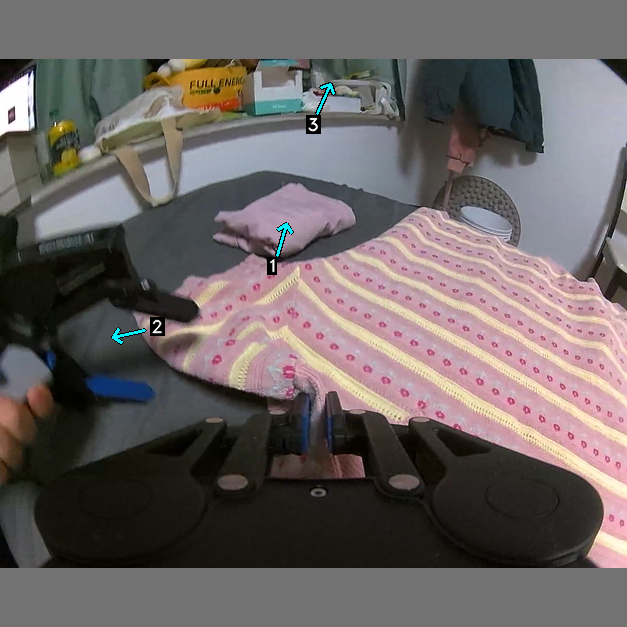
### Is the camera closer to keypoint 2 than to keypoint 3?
yes

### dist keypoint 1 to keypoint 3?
1.004 meters

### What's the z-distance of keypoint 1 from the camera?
0.333 meters

